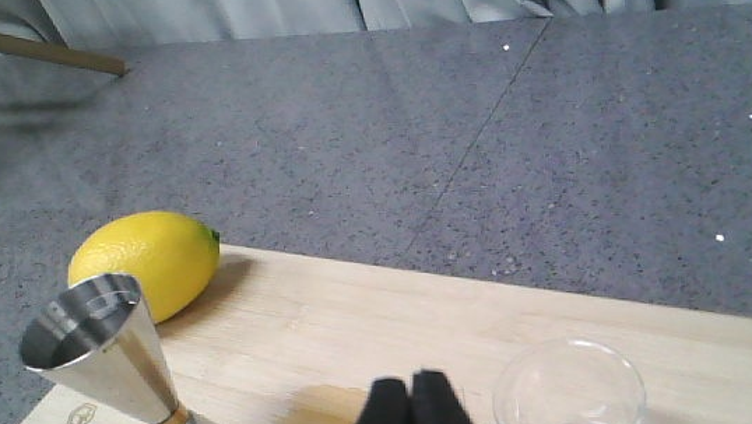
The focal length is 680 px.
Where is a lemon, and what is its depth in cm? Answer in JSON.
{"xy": [168, 249], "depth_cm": 38.7}
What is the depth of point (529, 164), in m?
0.461
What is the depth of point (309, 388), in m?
0.348
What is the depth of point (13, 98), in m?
0.883
